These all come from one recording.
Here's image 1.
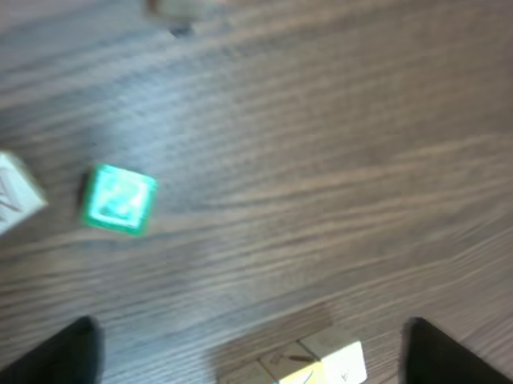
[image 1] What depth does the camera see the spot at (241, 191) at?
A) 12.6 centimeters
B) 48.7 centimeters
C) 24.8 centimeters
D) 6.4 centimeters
C) 24.8 centimeters
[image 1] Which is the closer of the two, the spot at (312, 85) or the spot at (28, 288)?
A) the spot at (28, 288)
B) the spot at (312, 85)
A) the spot at (28, 288)
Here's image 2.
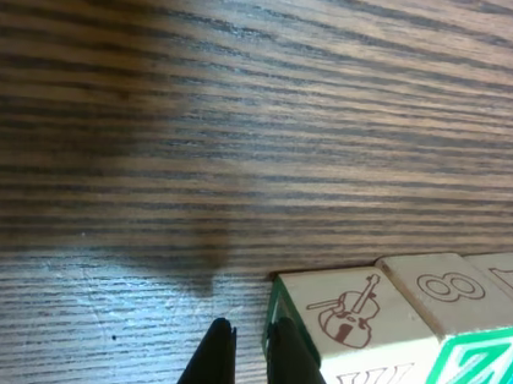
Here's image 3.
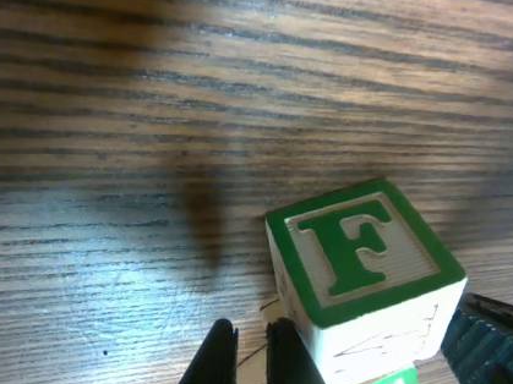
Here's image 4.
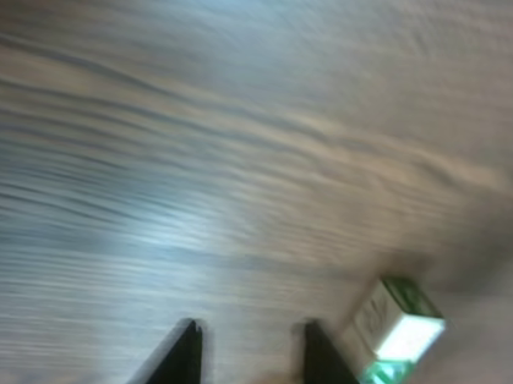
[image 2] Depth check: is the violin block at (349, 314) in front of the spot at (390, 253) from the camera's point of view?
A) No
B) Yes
B) Yes
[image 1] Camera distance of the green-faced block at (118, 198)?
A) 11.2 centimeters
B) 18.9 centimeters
B) 18.9 centimeters
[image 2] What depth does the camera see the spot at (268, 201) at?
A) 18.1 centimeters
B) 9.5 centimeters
B) 9.5 centimeters
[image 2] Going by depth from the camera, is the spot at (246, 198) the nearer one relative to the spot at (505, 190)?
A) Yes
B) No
A) Yes
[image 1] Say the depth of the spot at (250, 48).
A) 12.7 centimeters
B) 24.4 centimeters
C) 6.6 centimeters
B) 24.4 centimeters
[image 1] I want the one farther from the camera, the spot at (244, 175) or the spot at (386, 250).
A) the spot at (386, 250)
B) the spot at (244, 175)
A) the spot at (386, 250)
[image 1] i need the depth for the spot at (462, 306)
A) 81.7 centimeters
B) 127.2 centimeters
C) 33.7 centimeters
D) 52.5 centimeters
C) 33.7 centimeters
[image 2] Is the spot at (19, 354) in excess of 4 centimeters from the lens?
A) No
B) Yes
B) Yes
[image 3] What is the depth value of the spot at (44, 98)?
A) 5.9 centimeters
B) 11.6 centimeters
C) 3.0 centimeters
A) 5.9 centimeters
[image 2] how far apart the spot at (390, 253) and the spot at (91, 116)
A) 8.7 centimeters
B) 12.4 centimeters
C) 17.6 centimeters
A) 8.7 centimeters
